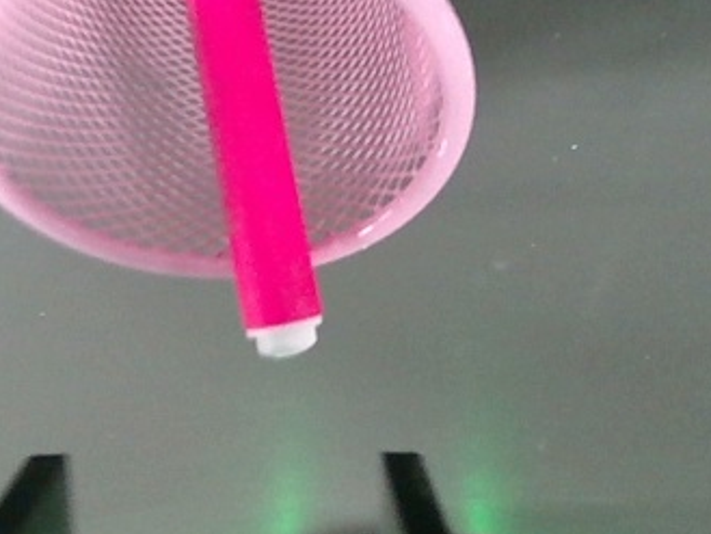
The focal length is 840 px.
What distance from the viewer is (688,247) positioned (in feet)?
1.12

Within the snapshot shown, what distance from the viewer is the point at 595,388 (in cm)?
43.9

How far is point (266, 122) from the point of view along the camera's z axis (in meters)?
0.15

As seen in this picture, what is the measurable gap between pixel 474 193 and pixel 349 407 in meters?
0.18

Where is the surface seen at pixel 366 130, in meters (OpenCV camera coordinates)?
(0.002, -0.029, 0.175)

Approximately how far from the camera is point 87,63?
18.1 centimetres

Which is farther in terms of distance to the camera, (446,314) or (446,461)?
(446,461)

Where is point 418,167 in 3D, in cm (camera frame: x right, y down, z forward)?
(1.1, -1.8, 15.4)

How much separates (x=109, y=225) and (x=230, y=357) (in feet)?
0.79

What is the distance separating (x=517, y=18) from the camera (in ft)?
0.80

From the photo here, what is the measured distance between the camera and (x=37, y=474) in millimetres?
146

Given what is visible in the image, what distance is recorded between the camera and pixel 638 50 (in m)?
0.26

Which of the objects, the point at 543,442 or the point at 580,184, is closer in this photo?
the point at 580,184

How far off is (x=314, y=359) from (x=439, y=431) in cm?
10.8

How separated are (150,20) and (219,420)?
0.29m

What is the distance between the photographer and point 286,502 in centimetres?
56.6

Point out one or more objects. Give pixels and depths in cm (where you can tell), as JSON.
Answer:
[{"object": "slim magenta-pink marker", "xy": [245, 148], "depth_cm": 15.3}, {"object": "pale pink mesh cup", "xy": [124, 193]}]

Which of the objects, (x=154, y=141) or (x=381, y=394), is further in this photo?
(x=381, y=394)
